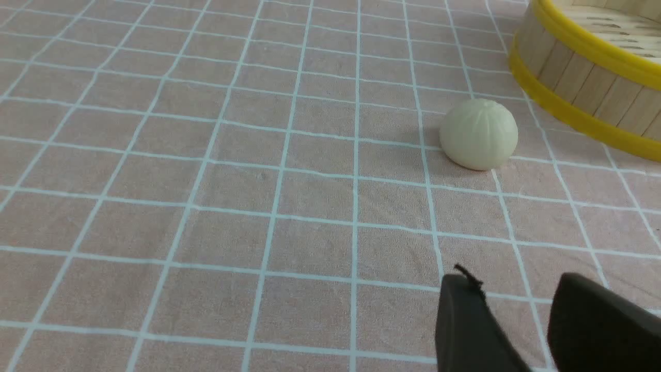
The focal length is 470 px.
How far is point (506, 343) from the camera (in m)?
0.08
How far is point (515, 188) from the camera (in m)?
0.31
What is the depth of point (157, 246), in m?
0.24
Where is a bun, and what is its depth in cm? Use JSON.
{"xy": [478, 134], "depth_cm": 30.4}
